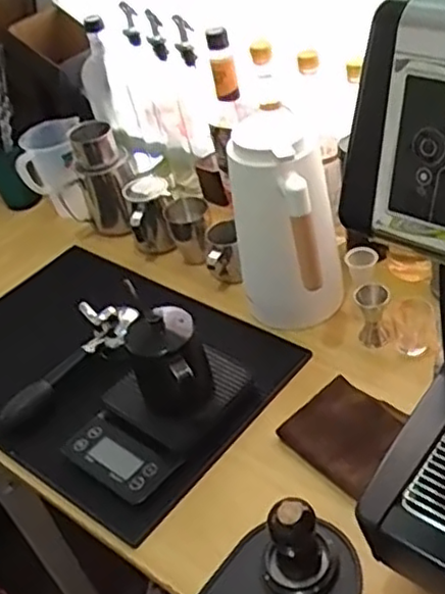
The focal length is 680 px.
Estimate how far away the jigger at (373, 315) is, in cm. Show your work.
Endpoints: (371, 282), (371, 348)
Physical size: about 7.9 cm
Apparent size = 348 - 282 = 66 px
Distance from the camera = focal length * physical size / apparent size = 680 * 7.9 / 66 = 81.4 cm
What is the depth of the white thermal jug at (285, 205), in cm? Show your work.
Endpoints: (270, 110), (299, 329)
Physical size: about 25.9 cm
Apparent size = sqrt((299 - 270)^2 + (329 - 110)^2) = 221 px
Distance from the camera = focal length * physical size / apparent size = 680 * 25.9 / 221 = 79.7 cm
